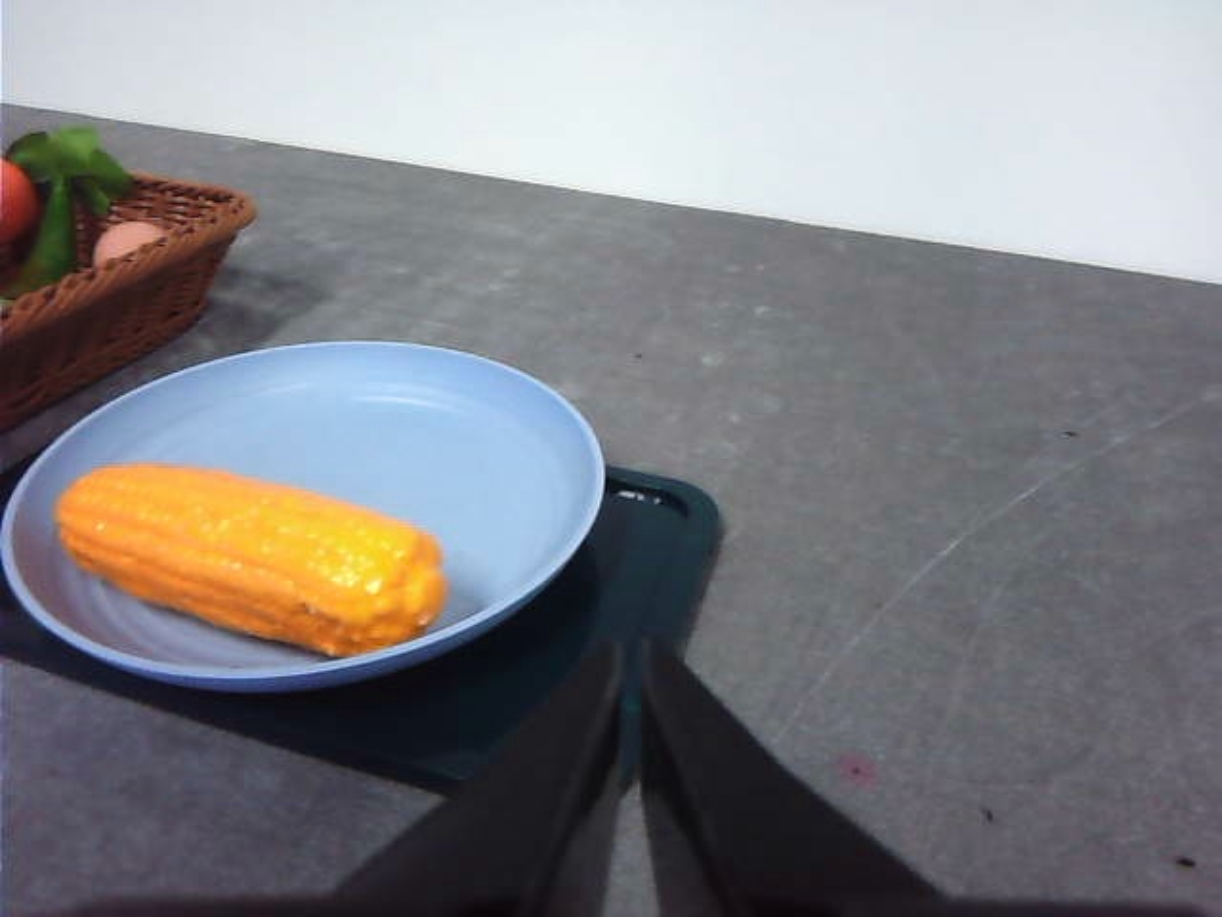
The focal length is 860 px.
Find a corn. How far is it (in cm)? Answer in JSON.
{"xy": [273, 562], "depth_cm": 25.2}
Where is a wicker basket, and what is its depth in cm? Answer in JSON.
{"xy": [69, 333], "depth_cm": 37.5}
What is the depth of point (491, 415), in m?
0.39
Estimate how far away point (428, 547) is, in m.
0.26
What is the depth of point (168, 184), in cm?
48.5
